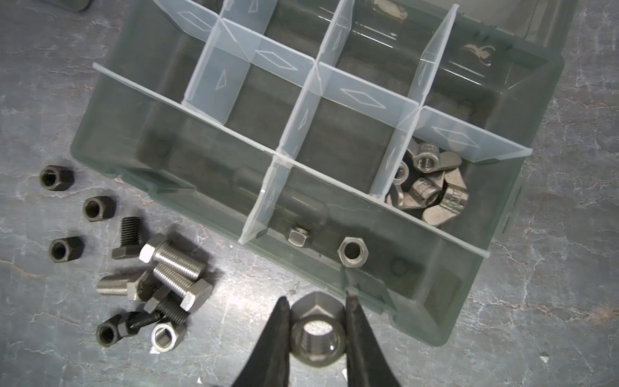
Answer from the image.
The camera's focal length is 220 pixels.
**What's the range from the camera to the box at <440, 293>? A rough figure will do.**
6 inches

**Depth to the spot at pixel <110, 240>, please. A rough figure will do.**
8 inches

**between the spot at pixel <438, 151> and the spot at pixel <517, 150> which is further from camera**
The spot at pixel <438, 151>

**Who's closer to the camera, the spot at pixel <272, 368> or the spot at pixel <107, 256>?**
The spot at pixel <272, 368>

